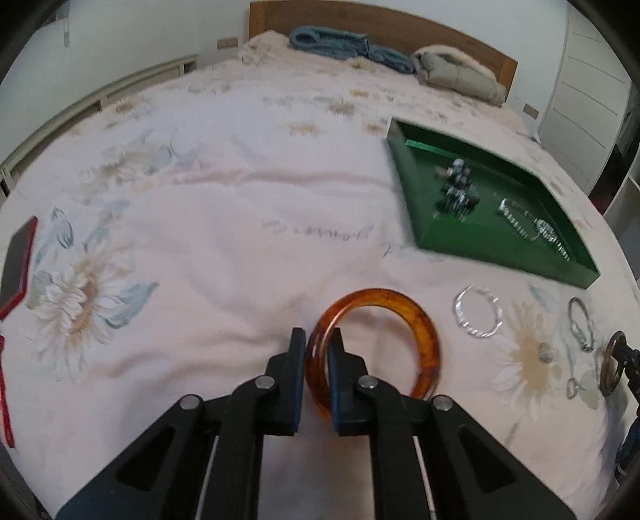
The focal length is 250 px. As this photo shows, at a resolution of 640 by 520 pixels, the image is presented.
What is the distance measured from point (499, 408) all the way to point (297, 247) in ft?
0.575

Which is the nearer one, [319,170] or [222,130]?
[319,170]

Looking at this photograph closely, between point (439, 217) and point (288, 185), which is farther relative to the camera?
point (288, 185)

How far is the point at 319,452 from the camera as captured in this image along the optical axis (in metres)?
0.094

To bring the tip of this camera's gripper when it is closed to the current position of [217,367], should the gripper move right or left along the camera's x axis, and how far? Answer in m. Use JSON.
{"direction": "left", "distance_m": 0.052}

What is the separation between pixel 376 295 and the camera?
128 millimetres

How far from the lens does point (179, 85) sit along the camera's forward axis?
521mm

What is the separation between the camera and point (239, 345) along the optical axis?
12.4cm

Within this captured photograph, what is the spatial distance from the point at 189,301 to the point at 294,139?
0.769 ft

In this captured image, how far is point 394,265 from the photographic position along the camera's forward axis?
6.48 inches

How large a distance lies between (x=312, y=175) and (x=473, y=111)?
103.1cm

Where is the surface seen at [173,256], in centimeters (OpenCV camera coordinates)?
(-10.4, -1.0, 15.6)

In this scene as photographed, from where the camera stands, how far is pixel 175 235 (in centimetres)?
16.9

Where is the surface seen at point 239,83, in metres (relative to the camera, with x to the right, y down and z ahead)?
(-0.229, -0.550, 0.544)

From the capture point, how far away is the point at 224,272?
15.2 cm

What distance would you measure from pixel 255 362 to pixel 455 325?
12.4 centimetres

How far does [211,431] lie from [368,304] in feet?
0.316

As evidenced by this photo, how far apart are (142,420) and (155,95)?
2.533 ft

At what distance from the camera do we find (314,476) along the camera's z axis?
0.281 feet

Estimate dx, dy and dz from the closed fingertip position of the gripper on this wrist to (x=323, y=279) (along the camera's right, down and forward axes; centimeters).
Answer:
(0.4, -2.9, 2.4)

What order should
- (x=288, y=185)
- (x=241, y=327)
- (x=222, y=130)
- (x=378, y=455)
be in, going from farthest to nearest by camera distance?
(x=222, y=130)
(x=288, y=185)
(x=241, y=327)
(x=378, y=455)

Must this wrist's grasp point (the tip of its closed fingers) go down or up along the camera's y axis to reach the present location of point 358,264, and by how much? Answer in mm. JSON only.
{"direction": "up", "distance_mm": 38}

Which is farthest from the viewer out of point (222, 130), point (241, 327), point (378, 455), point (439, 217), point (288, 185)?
point (222, 130)

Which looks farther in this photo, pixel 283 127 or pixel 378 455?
pixel 283 127

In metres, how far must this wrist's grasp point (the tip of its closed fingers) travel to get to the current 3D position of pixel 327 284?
0.034

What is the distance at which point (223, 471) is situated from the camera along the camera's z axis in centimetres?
4.0

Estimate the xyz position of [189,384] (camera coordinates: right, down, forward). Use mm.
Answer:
(-67, 61, 108)
